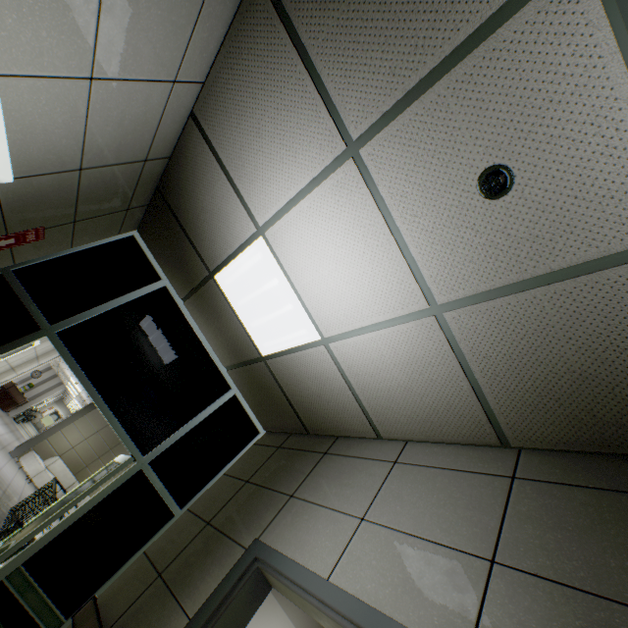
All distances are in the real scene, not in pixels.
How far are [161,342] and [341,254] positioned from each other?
8.68 ft

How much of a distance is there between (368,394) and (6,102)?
2.75 m

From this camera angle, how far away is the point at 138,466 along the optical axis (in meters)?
3.21

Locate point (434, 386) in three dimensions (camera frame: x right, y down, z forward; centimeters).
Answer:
(79, 48, 207)

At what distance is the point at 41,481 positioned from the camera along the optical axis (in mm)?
12055

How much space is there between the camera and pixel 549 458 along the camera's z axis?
1752mm

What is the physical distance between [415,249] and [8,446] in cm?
1833

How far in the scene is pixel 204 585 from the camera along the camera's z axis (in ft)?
7.38

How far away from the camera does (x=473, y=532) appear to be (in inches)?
63.2

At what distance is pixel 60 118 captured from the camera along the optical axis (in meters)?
1.78

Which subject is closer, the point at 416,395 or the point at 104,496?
the point at 416,395

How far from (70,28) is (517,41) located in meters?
1.85

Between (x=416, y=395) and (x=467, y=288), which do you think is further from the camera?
(x=416, y=395)

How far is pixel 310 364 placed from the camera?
9.27 ft

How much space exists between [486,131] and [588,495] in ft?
5.65

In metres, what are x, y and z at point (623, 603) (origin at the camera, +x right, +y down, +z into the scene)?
(1.10, 1.03, 1.11)

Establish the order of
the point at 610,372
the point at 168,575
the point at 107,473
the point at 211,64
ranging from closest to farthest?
the point at 610,372, the point at 211,64, the point at 168,575, the point at 107,473

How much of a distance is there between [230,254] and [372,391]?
5.57 ft

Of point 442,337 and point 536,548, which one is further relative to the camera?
point 442,337

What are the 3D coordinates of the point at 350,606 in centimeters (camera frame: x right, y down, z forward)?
(18, 146, 156)

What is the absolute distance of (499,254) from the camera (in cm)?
148

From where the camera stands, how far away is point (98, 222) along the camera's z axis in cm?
311

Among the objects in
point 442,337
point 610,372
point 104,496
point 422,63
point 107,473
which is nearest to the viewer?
point 422,63
